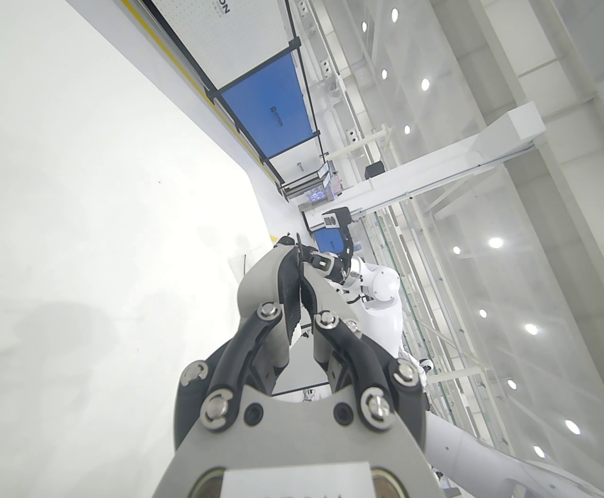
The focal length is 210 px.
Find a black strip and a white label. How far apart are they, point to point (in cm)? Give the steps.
Black strip: pixel (315, 134), depth: about 271.4 cm
White label: pixel (334, 479), depth: about 4.9 cm
Difference in the image plane: about 170.5 cm
Depth difference = 271.4 - 4.9 = 266.5 cm
Distance = sqrt(difference in the image plane^2 + depth difference^2) = sqrt(170.5^2 + 266.5^2) = 316.4 cm
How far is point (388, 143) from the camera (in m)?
4.046
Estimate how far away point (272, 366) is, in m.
0.096
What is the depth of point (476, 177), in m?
3.084
